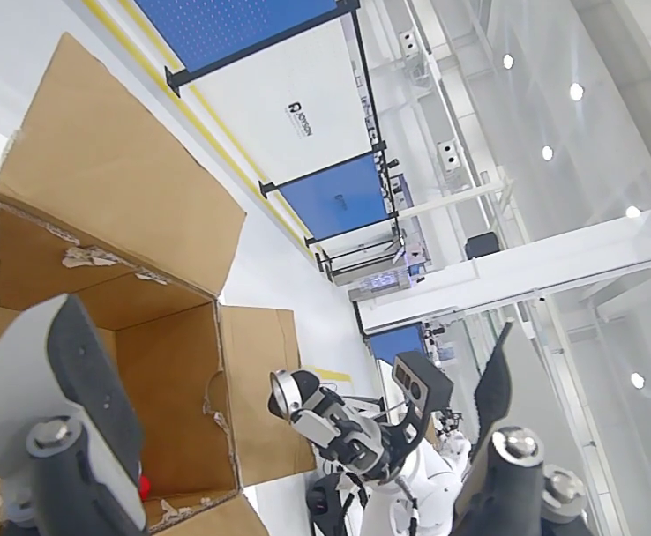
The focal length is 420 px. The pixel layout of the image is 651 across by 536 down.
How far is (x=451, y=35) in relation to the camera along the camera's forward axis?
8.503 meters

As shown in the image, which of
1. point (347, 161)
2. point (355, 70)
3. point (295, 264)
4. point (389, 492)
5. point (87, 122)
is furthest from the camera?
point (295, 264)

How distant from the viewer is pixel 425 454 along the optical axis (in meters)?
0.497

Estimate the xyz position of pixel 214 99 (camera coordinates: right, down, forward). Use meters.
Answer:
(-0.714, -1.090, 2.767)

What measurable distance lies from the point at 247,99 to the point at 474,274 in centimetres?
519.1

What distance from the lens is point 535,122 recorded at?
804.2 centimetres

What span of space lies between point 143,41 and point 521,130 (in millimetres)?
7612

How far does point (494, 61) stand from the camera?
27.524ft

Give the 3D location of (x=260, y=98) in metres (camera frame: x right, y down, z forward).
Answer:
(-0.427, -1.113, 2.841)

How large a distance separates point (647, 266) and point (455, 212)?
3171 millimetres

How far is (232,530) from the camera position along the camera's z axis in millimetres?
387

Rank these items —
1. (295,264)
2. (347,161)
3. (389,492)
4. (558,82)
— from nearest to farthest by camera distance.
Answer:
(389,492) → (347,161) → (295,264) → (558,82)

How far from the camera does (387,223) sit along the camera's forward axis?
5479 mm

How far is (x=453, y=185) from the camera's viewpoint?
26.835 ft

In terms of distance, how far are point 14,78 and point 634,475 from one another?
9.382 meters

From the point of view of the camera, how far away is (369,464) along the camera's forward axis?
0.420 meters

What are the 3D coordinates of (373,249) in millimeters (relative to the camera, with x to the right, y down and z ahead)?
(701, -255, 6260)

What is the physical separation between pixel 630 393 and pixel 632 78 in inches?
203.22

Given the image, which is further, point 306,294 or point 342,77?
point 306,294

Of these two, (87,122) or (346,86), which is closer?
(87,122)

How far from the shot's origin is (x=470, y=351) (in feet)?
26.895

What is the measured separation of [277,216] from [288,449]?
12.458 ft

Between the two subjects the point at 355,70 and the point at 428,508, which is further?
the point at 355,70
